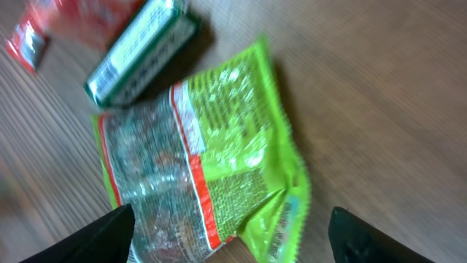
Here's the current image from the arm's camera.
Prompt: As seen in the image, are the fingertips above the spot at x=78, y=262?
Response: Yes.

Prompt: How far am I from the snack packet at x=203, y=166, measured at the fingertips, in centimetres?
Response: I'd put it at 6.6 cm.

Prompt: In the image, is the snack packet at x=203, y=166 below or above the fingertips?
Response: In the image, the snack packet at x=203, y=166 is above the fingertips.

